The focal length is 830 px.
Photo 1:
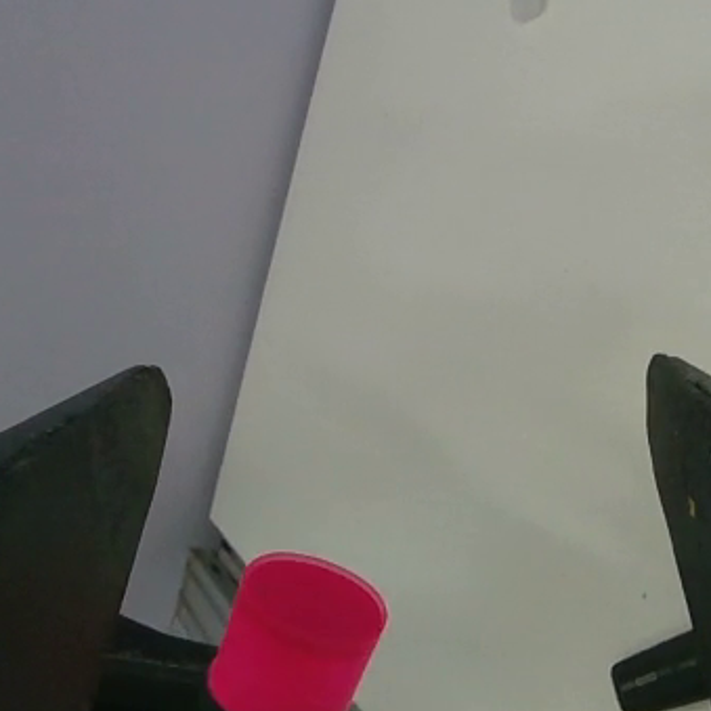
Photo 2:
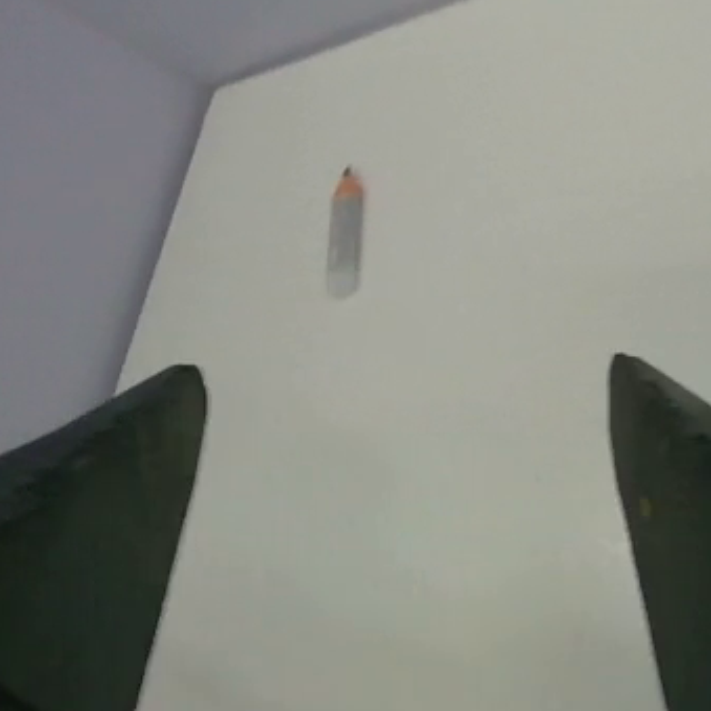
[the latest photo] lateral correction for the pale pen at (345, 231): left
